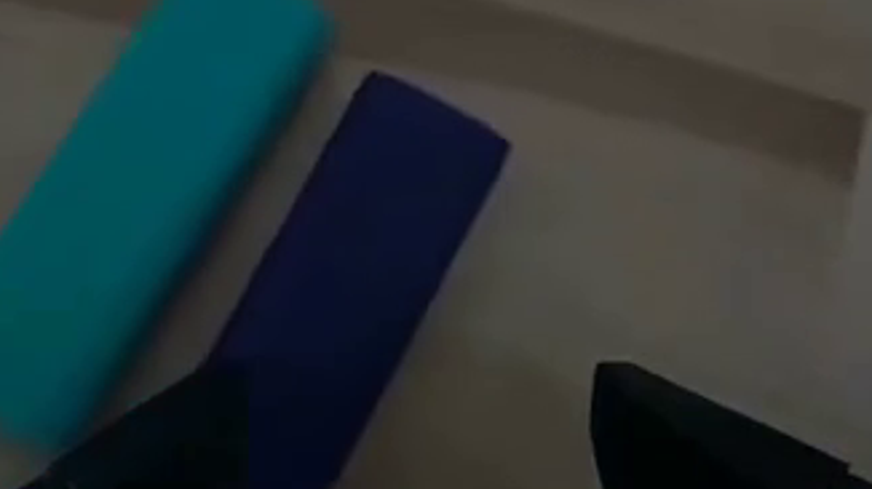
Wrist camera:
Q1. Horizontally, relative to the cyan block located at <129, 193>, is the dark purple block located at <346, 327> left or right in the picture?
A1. right

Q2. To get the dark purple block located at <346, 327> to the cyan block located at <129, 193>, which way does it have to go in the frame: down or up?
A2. up

